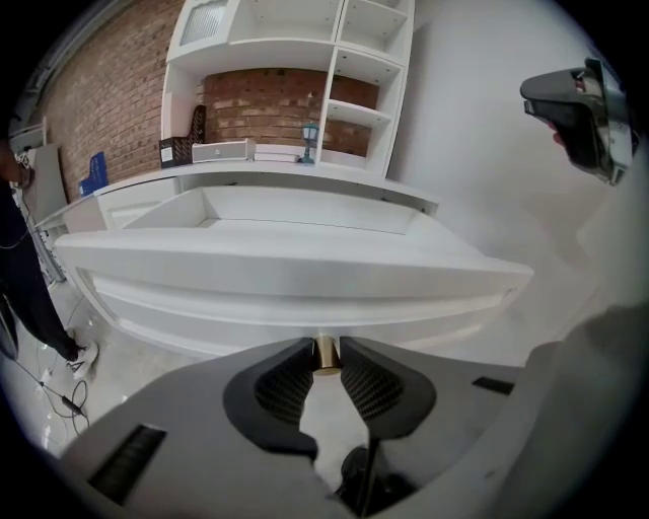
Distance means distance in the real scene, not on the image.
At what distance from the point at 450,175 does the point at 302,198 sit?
1.888 ft

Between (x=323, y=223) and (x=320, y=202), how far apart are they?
49 millimetres

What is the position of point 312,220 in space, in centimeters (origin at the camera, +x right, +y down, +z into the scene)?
(-2.6, -8.6, 33.8)

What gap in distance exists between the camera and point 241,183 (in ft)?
0.96

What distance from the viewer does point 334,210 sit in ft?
1.08

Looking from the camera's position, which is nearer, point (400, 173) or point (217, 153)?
point (217, 153)

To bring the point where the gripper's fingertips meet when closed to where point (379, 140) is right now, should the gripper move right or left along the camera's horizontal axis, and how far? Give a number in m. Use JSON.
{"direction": "right", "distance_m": 0.240}

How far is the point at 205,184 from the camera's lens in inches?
10.93

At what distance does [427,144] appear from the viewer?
521 mm

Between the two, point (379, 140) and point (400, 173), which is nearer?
point (379, 140)

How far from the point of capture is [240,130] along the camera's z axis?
62.8cm

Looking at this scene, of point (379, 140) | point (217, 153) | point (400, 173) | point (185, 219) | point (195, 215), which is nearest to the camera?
point (185, 219)

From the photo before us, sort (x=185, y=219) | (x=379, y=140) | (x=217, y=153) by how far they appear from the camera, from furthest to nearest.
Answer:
(x=379, y=140) > (x=217, y=153) > (x=185, y=219)

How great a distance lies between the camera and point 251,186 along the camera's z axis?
29.0 cm

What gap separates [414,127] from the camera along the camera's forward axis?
57.4 cm

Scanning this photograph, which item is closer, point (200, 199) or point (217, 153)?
point (200, 199)

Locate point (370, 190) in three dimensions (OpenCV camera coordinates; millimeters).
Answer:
(107, -159, 327)

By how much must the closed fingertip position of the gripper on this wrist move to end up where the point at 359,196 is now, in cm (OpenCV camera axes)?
(7.2, -19.5, 21.7)

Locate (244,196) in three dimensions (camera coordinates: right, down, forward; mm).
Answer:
(-170, -134, 293)

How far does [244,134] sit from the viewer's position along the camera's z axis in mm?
646

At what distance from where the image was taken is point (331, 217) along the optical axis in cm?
33.8

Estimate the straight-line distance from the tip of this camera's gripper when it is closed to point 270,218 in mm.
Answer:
287

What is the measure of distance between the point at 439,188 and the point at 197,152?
988mm

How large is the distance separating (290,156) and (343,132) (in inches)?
17.95

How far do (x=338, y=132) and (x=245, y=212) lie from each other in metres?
0.76

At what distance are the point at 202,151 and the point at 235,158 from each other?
0.15 metres
